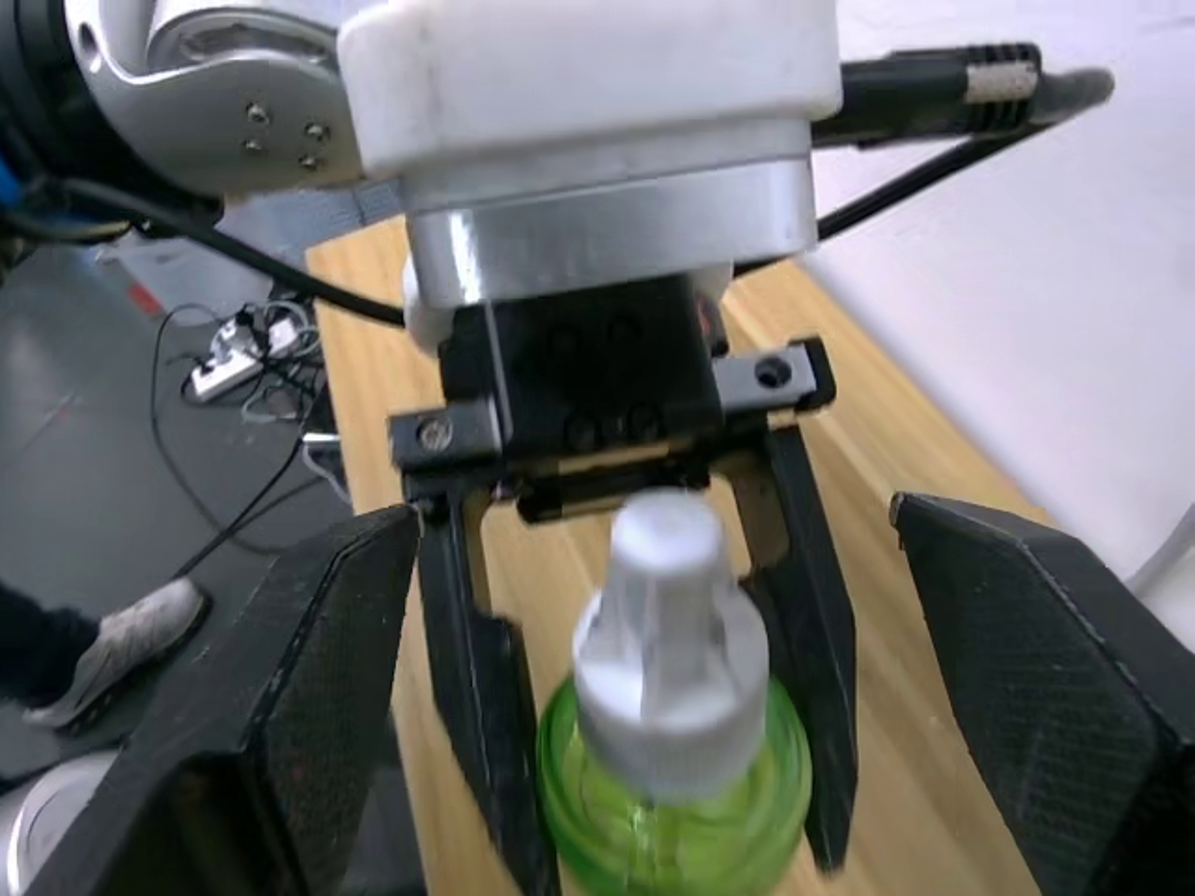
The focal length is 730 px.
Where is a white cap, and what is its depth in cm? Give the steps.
Position in the image: (669, 643)
Edges: (574, 645), (766, 645)
Apparent size = 766 - 574 = 192 px
Actual size ≈ 2.6 cm
Depth = focal length * actual size / apparent size = 730 * 2.6 / 192 = 9.9 cm
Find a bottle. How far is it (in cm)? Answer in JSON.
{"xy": [674, 751], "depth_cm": 9.3}
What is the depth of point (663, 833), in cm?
9.8
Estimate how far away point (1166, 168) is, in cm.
22.2
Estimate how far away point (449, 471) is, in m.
0.121
